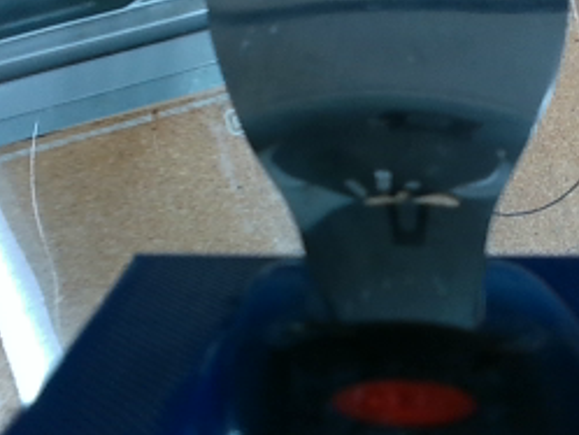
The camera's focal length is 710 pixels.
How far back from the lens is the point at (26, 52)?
approximately 27.6 centimetres
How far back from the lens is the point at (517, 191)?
approximately 37.8 centimetres
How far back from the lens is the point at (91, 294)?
approximately 35.1 centimetres
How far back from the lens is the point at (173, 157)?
approximately 36.2 centimetres
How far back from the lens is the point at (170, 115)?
approximately 36.4 centimetres
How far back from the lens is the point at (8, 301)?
approximately 34.1 centimetres
